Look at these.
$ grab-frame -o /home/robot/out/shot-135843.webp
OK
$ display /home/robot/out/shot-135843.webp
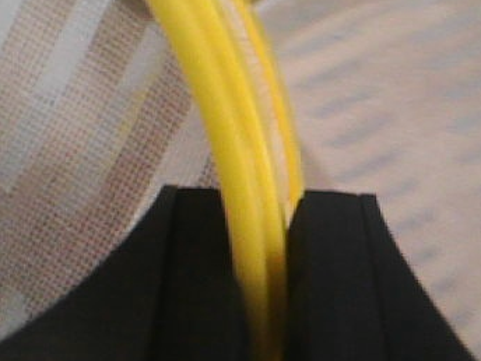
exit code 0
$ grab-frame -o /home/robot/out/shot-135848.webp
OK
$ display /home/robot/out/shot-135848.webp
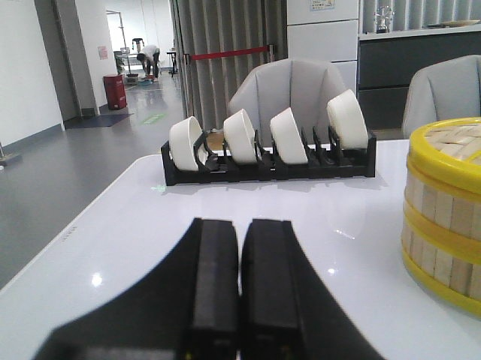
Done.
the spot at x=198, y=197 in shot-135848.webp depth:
0.660 m.
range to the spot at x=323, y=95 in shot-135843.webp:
0.270 m.
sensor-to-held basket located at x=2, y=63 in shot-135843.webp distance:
0.153 m.
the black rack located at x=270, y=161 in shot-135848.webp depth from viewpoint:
0.742 m.
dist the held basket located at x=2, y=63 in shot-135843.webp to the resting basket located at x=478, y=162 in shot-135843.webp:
0.189 m.
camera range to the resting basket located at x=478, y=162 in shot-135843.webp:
0.270 m.
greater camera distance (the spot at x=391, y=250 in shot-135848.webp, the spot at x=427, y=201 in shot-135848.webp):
The spot at x=391, y=250 in shot-135848.webp.
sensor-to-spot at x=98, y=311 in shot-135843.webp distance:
0.082 m.
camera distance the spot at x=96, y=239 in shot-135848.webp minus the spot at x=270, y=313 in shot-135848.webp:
0.469 m.
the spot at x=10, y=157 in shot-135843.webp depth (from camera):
0.155 m.
